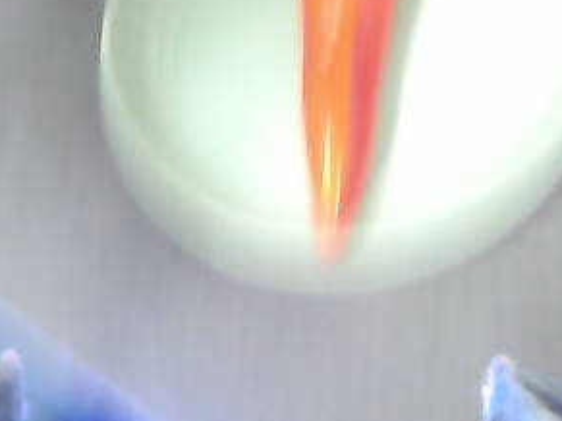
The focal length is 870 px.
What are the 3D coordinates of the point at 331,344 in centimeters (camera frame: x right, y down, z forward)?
(1.9, 5.2, 33.7)

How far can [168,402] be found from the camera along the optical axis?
0.347m

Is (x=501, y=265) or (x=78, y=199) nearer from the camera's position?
(x=501, y=265)

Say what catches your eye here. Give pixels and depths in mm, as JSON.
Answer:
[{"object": "blurred plate", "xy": [476, 103], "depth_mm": 339}]

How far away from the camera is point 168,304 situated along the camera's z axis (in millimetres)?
355

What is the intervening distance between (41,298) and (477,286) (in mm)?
181

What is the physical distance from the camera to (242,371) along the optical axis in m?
0.343

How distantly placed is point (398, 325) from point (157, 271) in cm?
10.2

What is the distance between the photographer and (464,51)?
34.4cm

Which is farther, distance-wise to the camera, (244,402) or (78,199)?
(78,199)

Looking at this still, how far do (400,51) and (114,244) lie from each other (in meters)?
0.143

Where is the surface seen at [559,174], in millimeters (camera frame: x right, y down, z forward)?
(104, -13, 328)

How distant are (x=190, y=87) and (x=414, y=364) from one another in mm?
148

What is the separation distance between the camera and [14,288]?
0.374 m

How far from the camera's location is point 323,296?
0.341 m

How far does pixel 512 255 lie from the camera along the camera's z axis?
0.326 meters

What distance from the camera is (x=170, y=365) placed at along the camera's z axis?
0.350m
